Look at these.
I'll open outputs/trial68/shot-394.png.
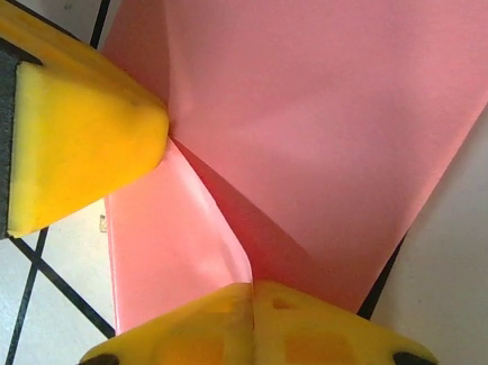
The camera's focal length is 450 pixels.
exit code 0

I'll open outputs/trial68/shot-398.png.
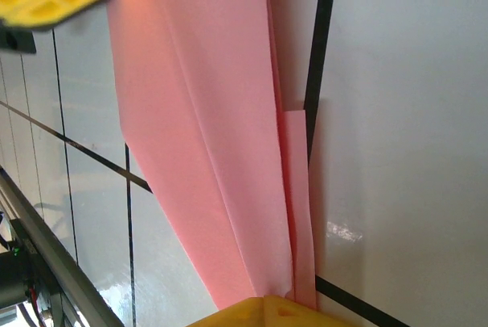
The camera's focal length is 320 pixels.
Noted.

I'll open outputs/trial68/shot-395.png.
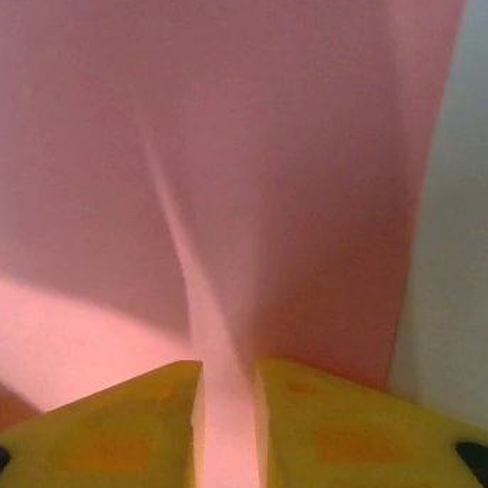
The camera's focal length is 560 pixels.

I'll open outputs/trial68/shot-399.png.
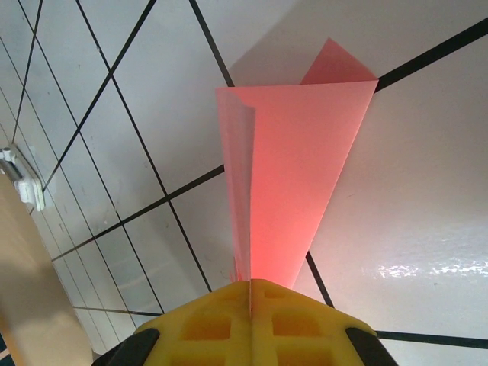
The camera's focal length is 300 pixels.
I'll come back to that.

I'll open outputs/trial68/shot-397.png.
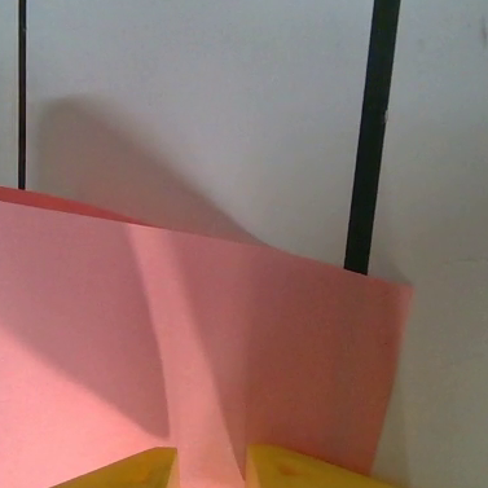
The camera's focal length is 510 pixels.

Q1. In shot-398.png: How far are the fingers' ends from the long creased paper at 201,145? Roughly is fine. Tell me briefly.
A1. Around 56 mm, I'd say.

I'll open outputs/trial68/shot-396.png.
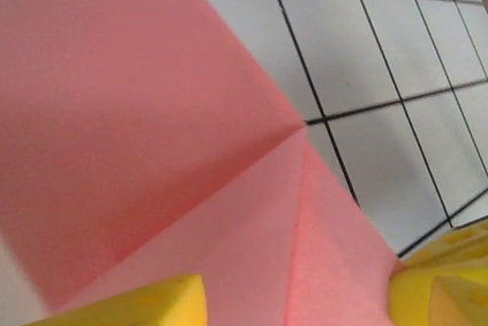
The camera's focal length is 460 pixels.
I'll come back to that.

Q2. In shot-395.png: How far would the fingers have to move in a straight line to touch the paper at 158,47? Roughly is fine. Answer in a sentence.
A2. The gap is 58 mm.

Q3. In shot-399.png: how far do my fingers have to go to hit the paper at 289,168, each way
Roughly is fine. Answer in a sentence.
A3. You'd move 17 mm right, 23 mm up and 48 mm forward.

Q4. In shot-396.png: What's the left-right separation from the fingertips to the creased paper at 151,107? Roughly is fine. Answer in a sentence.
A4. I'd say 59 mm left.

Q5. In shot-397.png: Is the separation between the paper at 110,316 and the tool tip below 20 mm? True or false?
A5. False.

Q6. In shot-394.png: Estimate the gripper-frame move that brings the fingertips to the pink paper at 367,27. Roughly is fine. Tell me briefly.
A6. Estimate: 22 mm right, 54 mm up and 18 mm forward.

